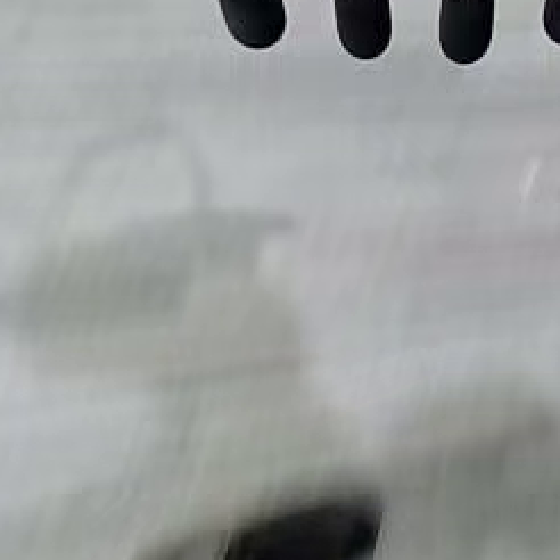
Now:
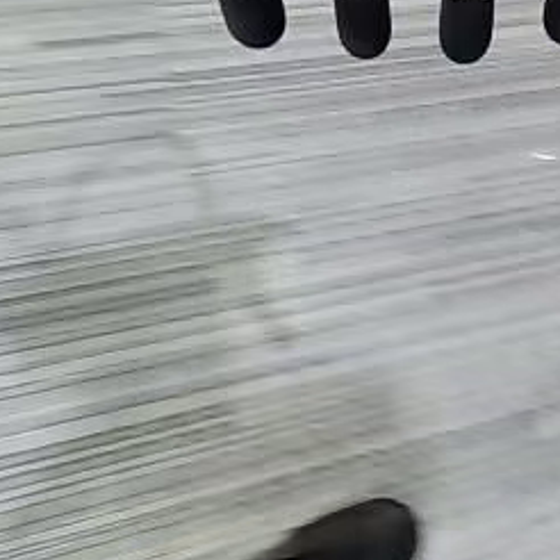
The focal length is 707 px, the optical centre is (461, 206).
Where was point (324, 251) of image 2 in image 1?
[311, 255]
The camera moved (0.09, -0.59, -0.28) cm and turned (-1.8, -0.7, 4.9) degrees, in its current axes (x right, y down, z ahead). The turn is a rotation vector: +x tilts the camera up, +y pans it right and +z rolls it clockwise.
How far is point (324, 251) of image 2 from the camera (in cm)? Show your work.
In image 1: (311, 255)
Lens distortion: small
With the camera's turn undone = (311, 255) rotated by (1.8, 0.7, -4.9) degrees = (324, 245)
Shift in y = 245 - 251 = -6 px, too small to triangulate
Estimated depth: about 63.2 cm
